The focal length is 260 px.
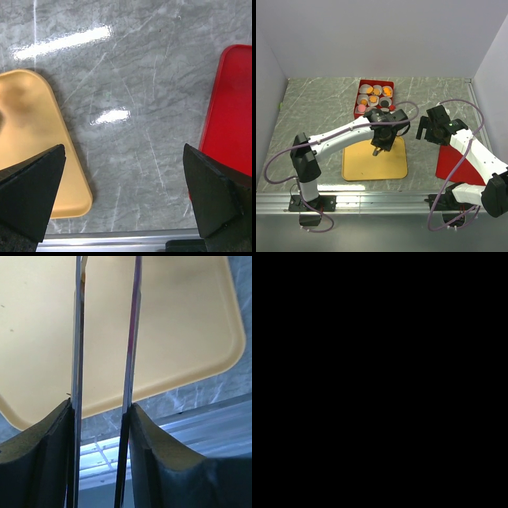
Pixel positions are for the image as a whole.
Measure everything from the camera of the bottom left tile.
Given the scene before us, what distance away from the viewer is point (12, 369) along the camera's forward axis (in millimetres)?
305

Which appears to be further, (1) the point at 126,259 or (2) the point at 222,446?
(2) the point at 222,446

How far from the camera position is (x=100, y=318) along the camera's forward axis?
27.0 cm

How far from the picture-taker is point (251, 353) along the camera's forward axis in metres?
0.29

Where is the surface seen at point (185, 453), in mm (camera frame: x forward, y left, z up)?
(79, -18, -21)

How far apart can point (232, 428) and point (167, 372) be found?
5.03 inches

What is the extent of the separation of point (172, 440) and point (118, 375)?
0.22 meters

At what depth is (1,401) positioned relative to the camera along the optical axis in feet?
1.08

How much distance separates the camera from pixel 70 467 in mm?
124

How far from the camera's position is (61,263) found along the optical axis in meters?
0.24

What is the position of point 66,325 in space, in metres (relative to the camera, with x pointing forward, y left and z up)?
(0.275, 0.065, 0.061)

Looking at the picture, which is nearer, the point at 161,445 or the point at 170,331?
the point at 161,445

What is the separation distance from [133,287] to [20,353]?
0.501 feet

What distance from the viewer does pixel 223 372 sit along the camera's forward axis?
306mm

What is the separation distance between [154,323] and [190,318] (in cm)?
3.7

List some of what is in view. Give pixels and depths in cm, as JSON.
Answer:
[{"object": "tray", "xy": [2, 317], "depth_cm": 27.1}]

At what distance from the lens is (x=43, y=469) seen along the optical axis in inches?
3.03

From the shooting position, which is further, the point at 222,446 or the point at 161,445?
the point at 222,446
